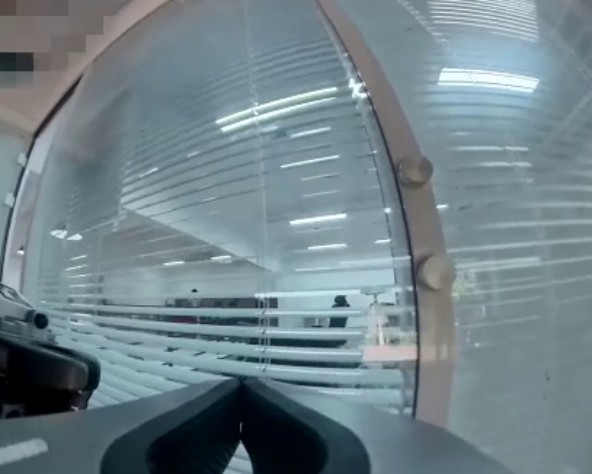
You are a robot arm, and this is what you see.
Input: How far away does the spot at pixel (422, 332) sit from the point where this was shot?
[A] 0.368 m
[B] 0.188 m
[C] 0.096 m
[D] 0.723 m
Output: B
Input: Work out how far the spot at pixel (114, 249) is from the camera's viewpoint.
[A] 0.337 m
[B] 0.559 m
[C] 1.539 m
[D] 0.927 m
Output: A
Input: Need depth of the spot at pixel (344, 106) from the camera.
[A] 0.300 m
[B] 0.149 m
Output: A
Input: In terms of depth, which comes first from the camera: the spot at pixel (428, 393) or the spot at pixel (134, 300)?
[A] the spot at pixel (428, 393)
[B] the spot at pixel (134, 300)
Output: A
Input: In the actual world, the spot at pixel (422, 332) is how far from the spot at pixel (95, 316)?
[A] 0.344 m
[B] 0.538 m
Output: B
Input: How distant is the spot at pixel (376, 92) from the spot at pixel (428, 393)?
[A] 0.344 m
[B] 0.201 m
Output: A
